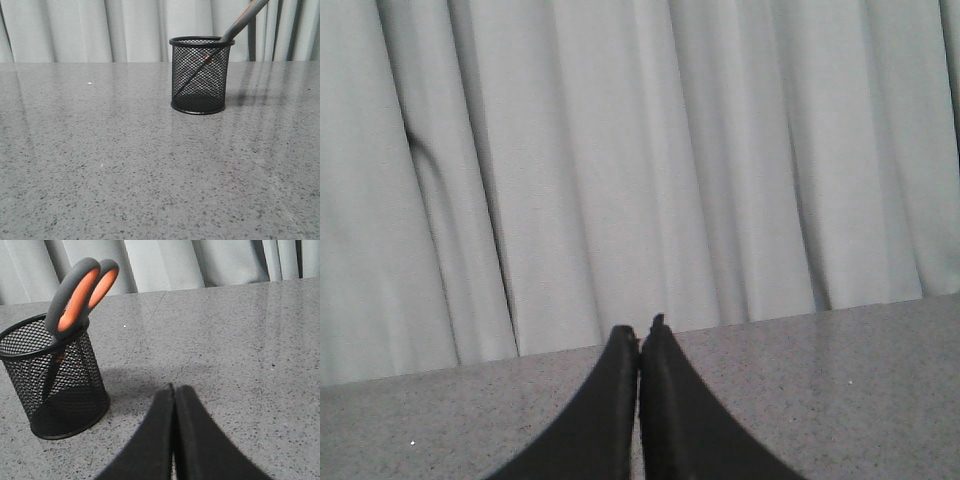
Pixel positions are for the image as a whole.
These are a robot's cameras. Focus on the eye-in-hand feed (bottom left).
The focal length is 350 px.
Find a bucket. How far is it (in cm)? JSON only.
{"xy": [51, 377], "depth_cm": 30.9}
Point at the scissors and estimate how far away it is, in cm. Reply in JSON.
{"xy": [80, 298], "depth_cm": 27.9}
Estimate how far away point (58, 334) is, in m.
0.287
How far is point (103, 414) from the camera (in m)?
0.353
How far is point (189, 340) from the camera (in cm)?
46.6
